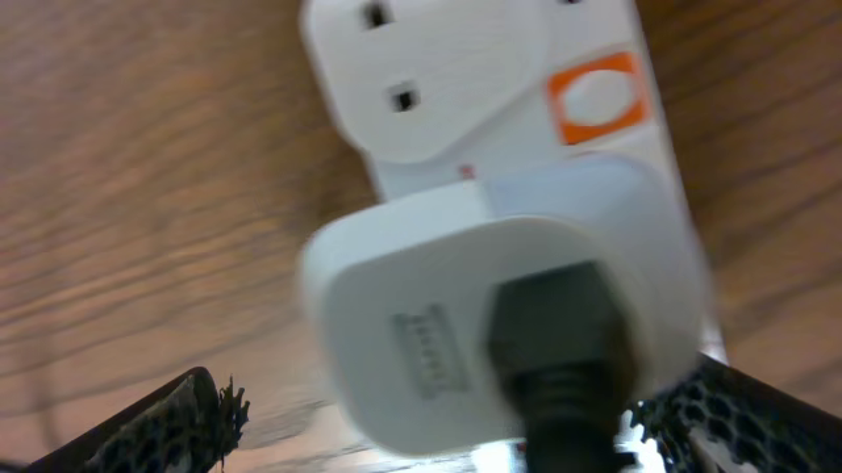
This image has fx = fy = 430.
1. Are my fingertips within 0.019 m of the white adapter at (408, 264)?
no
